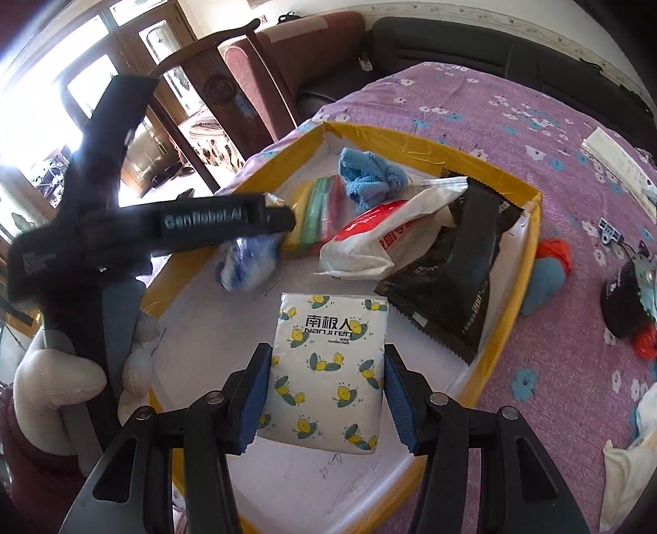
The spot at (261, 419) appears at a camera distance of 10 cm.
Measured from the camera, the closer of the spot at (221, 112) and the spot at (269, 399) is the spot at (269, 399).
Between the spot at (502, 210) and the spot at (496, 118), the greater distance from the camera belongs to the spot at (496, 118).
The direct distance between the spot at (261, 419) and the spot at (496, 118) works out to 45 cm.
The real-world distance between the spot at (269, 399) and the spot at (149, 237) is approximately 8 cm.
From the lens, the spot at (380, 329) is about 11 cm away.
